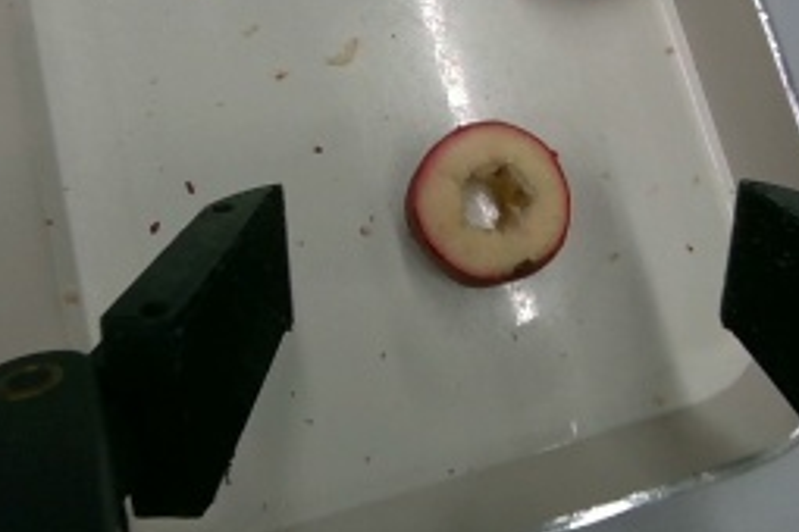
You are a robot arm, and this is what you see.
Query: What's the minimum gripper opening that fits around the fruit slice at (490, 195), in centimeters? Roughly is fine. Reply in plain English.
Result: Side to side, the width of the fruit slice at (490, 195) is about 3 centimetres.
